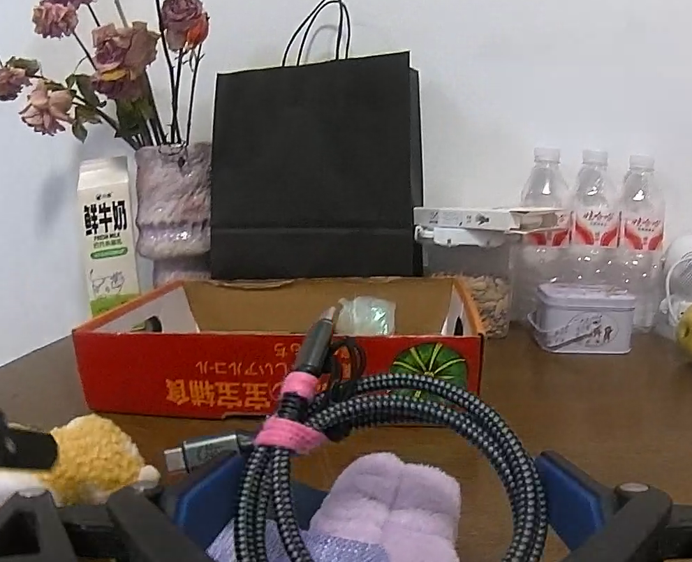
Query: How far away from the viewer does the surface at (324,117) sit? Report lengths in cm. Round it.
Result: About 59 cm from the camera.
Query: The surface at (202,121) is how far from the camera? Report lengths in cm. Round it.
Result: About 74 cm from the camera.
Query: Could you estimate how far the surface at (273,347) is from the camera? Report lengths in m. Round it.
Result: The depth is 0.37 m.
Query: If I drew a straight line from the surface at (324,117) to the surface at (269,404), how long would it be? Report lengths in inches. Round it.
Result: About 14 in apart.
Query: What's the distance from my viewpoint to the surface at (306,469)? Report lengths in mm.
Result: It's about 316 mm away.
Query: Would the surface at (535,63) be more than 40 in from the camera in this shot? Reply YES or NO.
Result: NO
